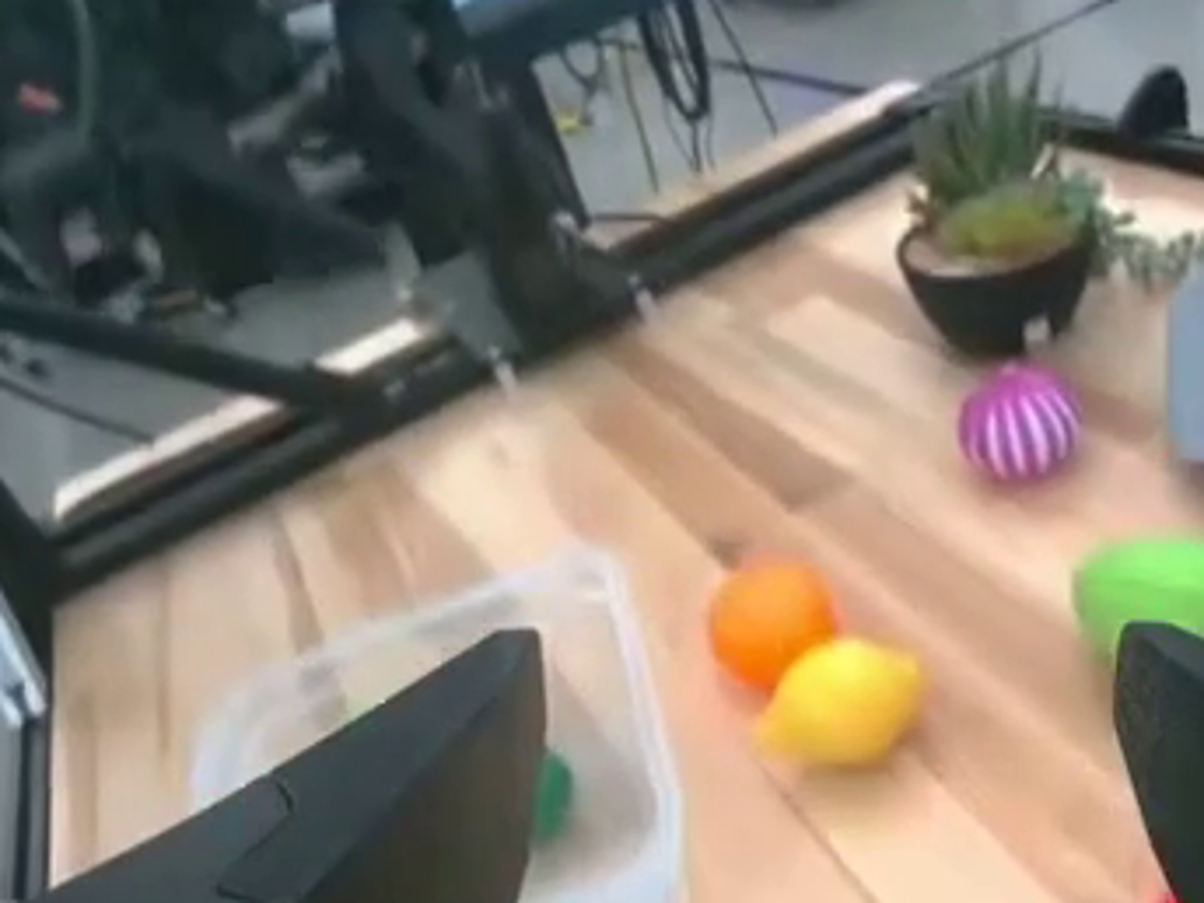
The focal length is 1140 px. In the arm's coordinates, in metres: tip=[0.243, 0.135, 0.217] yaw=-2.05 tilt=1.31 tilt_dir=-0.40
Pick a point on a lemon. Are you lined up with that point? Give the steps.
Lemon: pixel (852, 698)
Spot straight below the gripper: below the image
Error right in the image ~ -0.024 m
Error up in the image ~ 0.197 m
Image right, in the arm's axes = (cos(yaw), sin(yaw)) = (cos(-2.05), sin(-2.05)) = (-0.461, -0.887)
Image up, in the arm's axes = (-sin(yaw), cos(yaw)) = (0.887, -0.461)
Move = error right * image right + error up * image up = -0.024 * (-0.461, -0.887) + 0.197 * (0.887, -0.461) = (0.186, -0.070) m
Goal = tip + move = (0.243, 0.135) + (0.186, -0.070) = (0.429, 0.065) m
Distance to move = sqrt(0.186**2 + (-0.070)**2) = 0.199 m
Lined up (within 0.02 m)? 0.199 >= 0.02, so no
